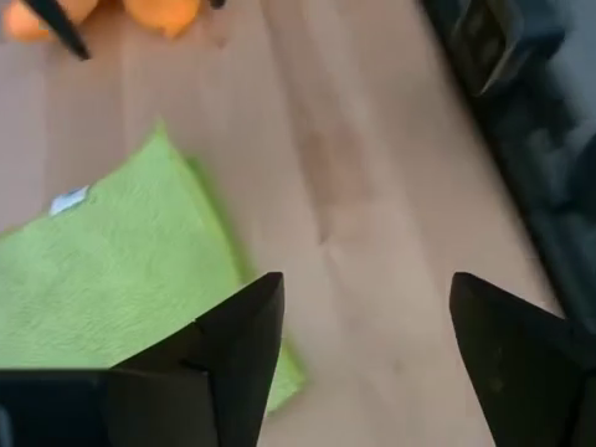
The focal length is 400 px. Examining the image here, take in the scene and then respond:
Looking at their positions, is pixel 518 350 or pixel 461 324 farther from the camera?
pixel 461 324

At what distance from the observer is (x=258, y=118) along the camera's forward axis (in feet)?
0.782

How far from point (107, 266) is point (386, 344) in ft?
0.480

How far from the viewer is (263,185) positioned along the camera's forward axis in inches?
8.68

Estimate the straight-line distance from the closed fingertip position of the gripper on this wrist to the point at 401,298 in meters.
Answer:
0.086

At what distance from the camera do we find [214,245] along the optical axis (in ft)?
0.693

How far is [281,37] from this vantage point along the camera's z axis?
26.1 centimetres

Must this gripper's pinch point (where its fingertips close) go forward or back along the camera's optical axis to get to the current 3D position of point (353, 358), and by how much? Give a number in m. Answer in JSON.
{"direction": "forward", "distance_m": 0.072}

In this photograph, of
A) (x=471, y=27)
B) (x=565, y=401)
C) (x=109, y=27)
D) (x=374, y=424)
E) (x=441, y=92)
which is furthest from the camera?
(x=109, y=27)

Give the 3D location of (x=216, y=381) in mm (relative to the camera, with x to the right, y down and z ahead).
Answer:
(-13, 25, 64)

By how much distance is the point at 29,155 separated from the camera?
0.820 feet

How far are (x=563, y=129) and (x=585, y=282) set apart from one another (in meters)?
0.072

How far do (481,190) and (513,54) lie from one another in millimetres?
66

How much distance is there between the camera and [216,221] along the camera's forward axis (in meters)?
0.216

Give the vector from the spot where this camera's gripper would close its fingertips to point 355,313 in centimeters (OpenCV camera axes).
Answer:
(0.9, 2.2, 8.0)

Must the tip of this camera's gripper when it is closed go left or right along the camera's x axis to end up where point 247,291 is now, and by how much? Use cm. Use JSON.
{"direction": "left", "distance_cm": 3.0}

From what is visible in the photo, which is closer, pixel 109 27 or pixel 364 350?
pixel 364 350

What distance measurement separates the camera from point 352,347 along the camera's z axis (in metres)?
0.182

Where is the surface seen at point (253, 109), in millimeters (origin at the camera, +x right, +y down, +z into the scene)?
(-26, -67, 241)

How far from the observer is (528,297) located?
0.589 feet

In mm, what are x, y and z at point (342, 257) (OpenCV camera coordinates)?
(22, 17, 199)

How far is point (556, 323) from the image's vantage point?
0.233ft

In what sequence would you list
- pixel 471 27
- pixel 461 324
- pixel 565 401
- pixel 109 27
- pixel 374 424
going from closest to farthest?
pixel 565 401 < pixel 461 324 < pixel 374 424 < pixel 471 27 < pixel 109 27

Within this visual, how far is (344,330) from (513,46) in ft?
0.491

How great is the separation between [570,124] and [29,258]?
0.905 ft

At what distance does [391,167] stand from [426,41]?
0.306 ft

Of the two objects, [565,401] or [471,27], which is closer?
[565,401]
